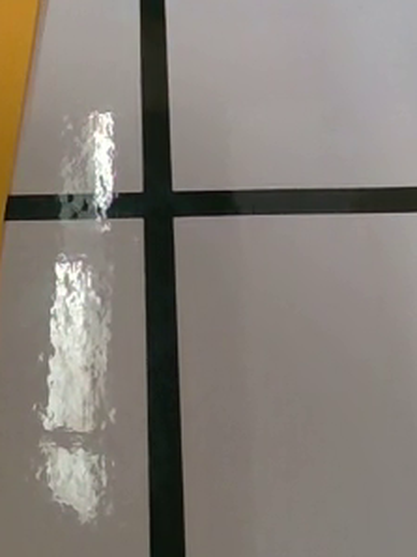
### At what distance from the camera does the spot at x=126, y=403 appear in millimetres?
90 mm

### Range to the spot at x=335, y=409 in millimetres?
92 mm

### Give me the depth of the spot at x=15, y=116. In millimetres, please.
104 mm

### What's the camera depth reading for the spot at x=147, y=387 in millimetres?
91 mm

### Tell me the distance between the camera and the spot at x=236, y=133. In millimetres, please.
105 mm

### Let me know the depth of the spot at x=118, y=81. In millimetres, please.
107 mm

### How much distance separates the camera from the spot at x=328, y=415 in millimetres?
91 mm

